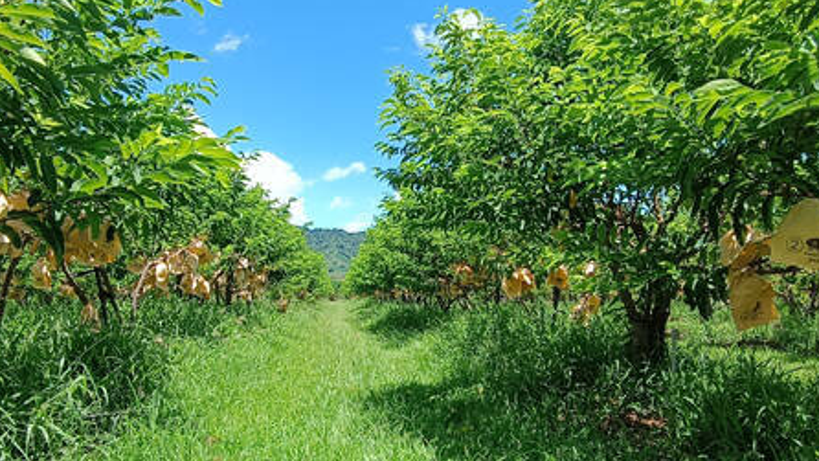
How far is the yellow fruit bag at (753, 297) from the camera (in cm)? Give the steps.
Edge pixels: (747, 270), (747, 330)
True span: about 30.9 cm
Span in the image = 330 - 270 = 60 px
Focal length: about 520 px
Depth = focal length * true span / span in the image = 520 * 30.9 / 60 = 267.8 cm
